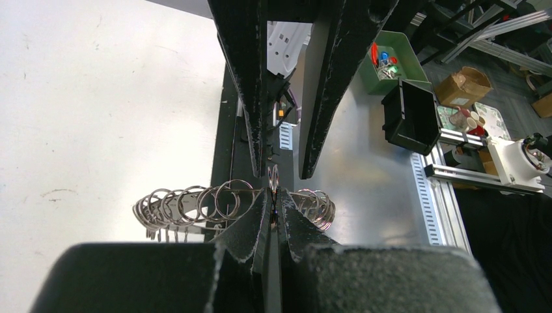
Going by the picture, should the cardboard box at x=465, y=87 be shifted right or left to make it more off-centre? right
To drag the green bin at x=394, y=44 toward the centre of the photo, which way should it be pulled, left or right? left
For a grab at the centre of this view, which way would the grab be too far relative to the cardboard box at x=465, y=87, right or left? left
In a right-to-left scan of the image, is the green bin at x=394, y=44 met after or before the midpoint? before
